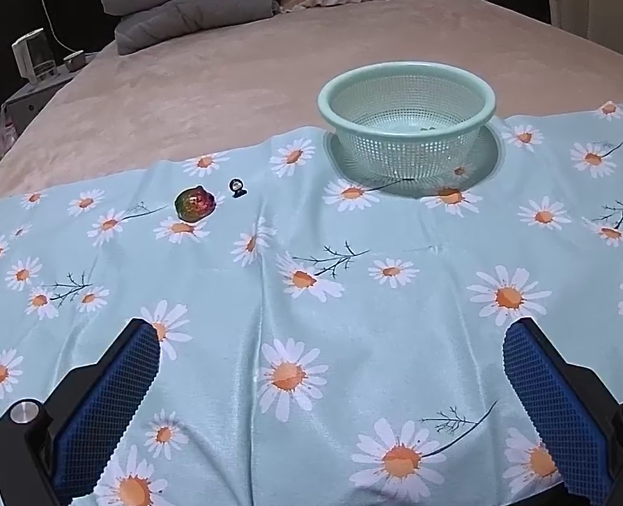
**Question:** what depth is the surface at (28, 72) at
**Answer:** 56.0 in

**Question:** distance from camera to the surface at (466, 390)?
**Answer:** 10.6 in

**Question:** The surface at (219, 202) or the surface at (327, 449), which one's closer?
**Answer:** The surface at (327, 449)

